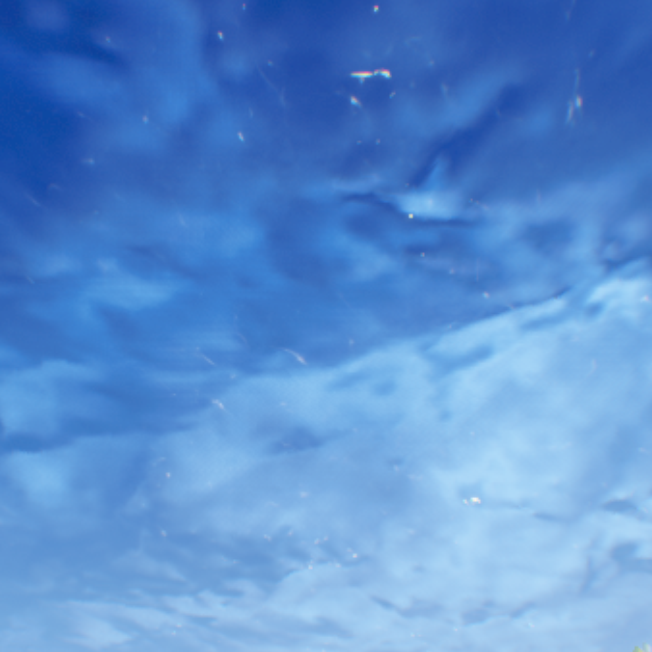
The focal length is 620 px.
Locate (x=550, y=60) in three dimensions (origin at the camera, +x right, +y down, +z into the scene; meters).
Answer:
(2.44, -2.94, 7.74)

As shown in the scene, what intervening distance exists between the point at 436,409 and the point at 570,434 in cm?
309

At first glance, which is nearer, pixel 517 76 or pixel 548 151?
pixel 517 76

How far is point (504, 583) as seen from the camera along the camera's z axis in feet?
61.8

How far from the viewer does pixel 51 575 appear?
15831mm

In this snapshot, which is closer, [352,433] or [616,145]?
[616,145]

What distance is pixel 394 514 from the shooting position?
15089 mm

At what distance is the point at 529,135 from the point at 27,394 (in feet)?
29.2

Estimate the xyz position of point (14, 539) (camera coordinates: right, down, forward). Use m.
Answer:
(-7.86, 5.39, 14.19)

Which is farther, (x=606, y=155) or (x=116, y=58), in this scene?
(x=606, y=155)

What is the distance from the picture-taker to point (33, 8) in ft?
21.0

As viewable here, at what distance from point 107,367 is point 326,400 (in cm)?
409

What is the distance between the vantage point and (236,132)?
7.70 meters

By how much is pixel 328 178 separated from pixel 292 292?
1982 millimetres

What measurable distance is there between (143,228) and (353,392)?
5061mm

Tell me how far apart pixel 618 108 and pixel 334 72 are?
3.50m

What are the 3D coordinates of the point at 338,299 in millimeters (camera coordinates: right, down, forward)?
(137, -369, 9880)

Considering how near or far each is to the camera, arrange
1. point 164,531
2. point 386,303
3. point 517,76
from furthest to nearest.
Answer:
point 164,531
point 386,303
point 517,76

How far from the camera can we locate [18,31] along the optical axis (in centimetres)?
651

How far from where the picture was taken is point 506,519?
15.8m

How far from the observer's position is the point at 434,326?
10.6m

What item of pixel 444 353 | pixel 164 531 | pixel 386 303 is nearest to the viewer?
pixel 386 303

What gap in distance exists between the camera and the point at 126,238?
8.51 m
